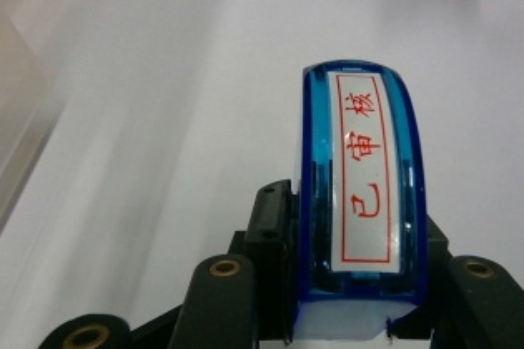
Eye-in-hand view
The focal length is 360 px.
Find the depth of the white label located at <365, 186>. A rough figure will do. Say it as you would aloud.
seven centimetres
